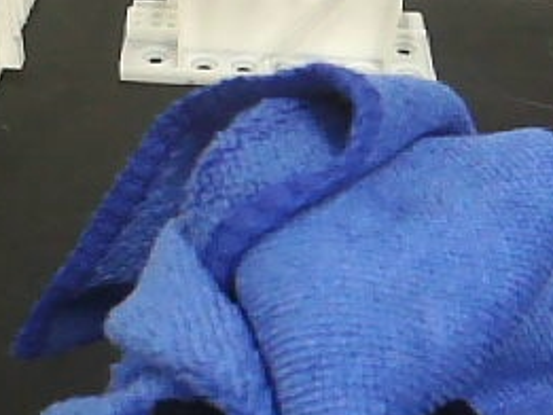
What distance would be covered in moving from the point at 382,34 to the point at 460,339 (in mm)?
638

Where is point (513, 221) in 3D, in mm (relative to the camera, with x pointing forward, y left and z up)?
(121, -28, -2)

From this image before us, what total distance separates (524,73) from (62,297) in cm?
64.1

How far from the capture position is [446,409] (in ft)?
0.349

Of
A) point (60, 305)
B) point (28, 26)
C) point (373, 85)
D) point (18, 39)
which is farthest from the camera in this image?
point (28, 26)

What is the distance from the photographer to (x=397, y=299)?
0.107 m

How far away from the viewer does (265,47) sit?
736 mm

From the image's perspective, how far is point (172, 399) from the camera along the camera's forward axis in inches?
4.32

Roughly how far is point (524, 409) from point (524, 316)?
0.017 meters

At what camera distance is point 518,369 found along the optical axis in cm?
12.8

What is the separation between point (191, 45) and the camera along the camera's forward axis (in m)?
0.735

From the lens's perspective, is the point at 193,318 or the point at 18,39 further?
the point at 18,39

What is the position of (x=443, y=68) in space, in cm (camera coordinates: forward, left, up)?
(76.0, -12.2, 10.1)

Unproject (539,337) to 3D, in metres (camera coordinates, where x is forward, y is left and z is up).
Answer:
(0.129, -0.033, -0.016)

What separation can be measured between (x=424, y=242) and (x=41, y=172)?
55.2 centimetres

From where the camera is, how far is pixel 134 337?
109mm

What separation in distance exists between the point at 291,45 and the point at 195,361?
0.644 metres

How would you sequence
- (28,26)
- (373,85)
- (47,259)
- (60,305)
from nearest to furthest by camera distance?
(373,85)
(60,305)
(47,259)
(28,26)

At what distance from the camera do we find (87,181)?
639 mm

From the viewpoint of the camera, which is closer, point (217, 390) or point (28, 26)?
point (217, 390)

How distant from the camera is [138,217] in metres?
0.157

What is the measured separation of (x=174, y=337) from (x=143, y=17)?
2.229 ft
